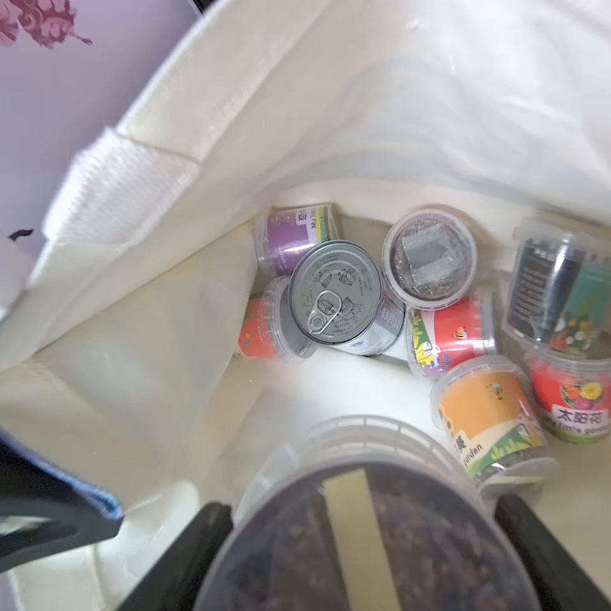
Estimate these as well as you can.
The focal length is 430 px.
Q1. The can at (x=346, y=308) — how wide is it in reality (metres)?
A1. 0.071

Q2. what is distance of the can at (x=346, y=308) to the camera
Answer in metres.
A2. 0.318

